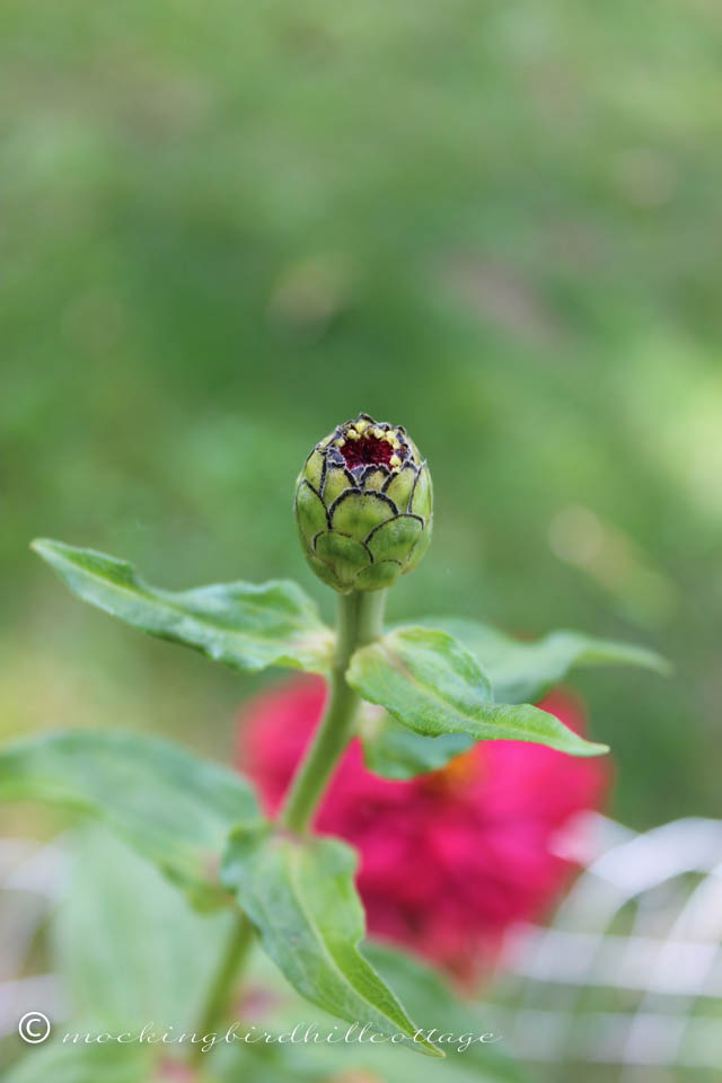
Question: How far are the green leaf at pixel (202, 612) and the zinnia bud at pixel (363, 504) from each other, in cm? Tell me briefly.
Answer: About 3 cm apart.

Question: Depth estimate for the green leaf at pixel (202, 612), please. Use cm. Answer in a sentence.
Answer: The depth is 25 cm.

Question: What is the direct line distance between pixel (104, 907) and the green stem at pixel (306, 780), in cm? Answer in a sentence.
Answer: They're about 11 cm apart.

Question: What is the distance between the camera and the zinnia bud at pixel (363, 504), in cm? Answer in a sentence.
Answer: The zinnia bud at pixel (363, 504) sits about 23 cm away.

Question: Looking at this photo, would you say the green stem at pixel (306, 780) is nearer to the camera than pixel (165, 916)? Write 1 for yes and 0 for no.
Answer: 1

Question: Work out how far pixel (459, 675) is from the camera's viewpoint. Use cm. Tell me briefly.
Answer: About 24 cm from the camera.

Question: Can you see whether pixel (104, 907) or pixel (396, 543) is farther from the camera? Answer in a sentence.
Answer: Pixel (104, 907) is farther.

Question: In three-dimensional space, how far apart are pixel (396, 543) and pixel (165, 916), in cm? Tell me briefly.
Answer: approx 15 cm

